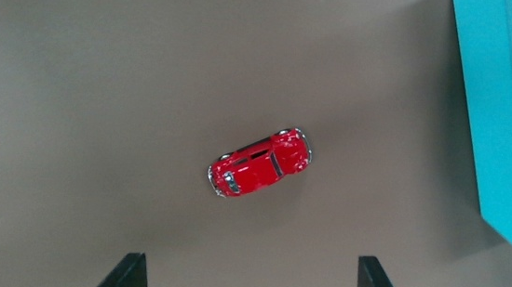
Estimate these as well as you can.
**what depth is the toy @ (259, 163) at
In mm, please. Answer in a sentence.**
The range from the camera to the toy @ (259, 163) is 370 millimeters.

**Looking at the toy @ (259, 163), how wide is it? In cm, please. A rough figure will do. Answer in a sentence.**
The real width of the toy @ (259, 163) is roughly 5 centimeters.

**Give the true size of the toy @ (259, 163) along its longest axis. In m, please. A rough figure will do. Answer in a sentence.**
Lengthwise, the toy @ (259, 163) comes in at around 0.11 meters.

